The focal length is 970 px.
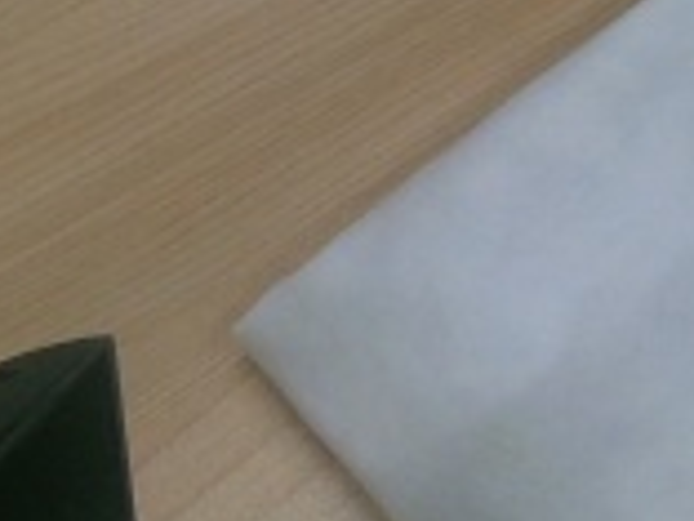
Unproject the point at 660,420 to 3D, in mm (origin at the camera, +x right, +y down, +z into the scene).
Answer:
(53, 27, 156)

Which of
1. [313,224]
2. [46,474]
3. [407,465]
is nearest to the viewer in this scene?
[46,474]

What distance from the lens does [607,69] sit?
17.7 centimetres

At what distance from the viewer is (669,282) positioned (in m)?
0.162

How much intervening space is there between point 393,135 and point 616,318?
7.0 centimetres

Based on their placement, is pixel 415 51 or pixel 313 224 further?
pixel 415 51

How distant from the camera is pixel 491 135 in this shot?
18.1 cm

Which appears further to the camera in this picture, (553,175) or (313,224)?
(313,224)

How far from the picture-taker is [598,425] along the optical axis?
0.156 meters

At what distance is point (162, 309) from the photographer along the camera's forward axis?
19.4 centimetres

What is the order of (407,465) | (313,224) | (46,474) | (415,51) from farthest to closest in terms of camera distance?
(415,51), (313,224), (407,465), (46,474)

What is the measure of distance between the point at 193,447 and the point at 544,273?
0.072 metres

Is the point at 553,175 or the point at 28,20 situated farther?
the point at 28,20

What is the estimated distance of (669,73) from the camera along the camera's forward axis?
0.575 feet

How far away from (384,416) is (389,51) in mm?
95

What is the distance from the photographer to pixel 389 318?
16.8 centimetres

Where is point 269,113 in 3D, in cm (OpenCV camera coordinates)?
(-1.6, -3.2, 21.7)

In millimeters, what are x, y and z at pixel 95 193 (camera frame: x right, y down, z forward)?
(-51, -13, 208)

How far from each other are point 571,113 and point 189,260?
0.266ft

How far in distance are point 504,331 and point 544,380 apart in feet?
0.036

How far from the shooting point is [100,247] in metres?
0.202

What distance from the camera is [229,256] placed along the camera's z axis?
0.199 meters

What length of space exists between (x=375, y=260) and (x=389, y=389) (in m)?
0.023
